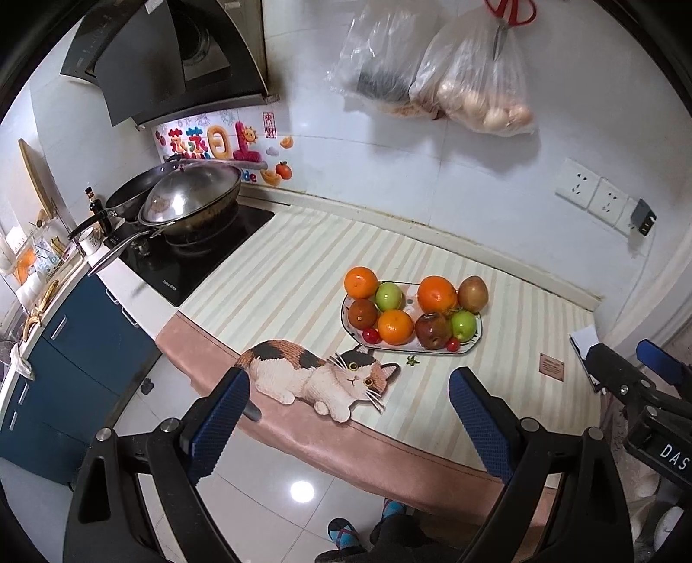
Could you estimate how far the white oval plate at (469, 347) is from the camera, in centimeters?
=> From the lens, the white oval plate at (469, 347) is about 43.6 cm away.
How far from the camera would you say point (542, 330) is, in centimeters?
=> In camera coordinates, point (542, 330) has a depth of 48.1 cm.
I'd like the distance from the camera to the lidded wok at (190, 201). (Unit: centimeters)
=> The depth of the lidded wok at (190, 201) is 52.4 cm.
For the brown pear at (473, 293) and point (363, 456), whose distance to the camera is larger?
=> Comparing how far the brown pear at (473, 293) and point (363, 456) are from the camera, the farther is the brown pear at (473, 293).
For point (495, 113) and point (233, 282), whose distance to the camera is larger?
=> Between point (495, 113) and point (233, 282), the greater distance from the camera belongs to point (233, 282).
